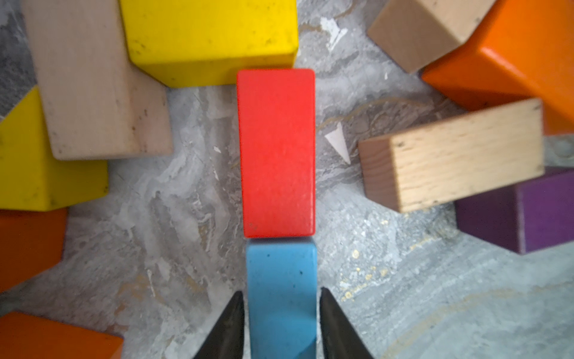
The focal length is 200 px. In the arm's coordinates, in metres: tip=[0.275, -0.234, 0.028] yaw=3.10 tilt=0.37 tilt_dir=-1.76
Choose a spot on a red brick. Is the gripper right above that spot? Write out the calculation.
Red brick: at (276, 153)
Going straight down, the gripper lands at: (281, 297)
Error right in the image ≈ -0.004 m
Error up in the image ≈ 0.063 m
Image right, in the arm's axes = (cos(yaw), sin(yaw)) = (cos(3.10), sin(3.10)) = (-0.999, 0.042)
Image up, in the arm's axes = (-sin(yaw), cos(yaw)) = (-0.042, -0.999)
Move = error right × image right + error up × image up = -0.004 × (-0.999, 0.042) + 0.063 × (-0.042, -0.999) = (0.001, -0.063) m
Goal = tip + move = (0.275, -0.234) + (0.001, -0.063) = (0.276, -0.297) m
Distance to move = √(0.001² + (-0.063)²) = 0.063 m
Lined up (within 0.02 m)? 0.063 ≥ 0.02, so no
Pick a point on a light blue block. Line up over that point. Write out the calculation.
Light blue block: at (280, 267)
Going straight down, the gripper lands at: (281, 297)
Error right in the image ≈ -0.002 m
Error up in the image ≈ 0.021 m
Image right, in the arm's axes = (cos(yaw), sin(yaw)) = (cos(3.10), sin(3.10)) = (-0.999, 0.042)
Image up, in the arm's axes = (-sin(yaw), cos(yaw)) = (-0.042, -0.999)
Move = error right × image right + error up × image up = -0.002 × (-0.999, 0.042) + 0.021 × (-0.042, -0.999) = (0.001, -0.021) m
Goal = tip + move = (0.275, -0.234) + (0.001, -0.021) = (0.276, -0.255) m
Distance to move = √(0.001² + (-0.021)²) = 0.021 m
Lined up already (within 0.02 m)? 0.021 ≥ 0.02, so no
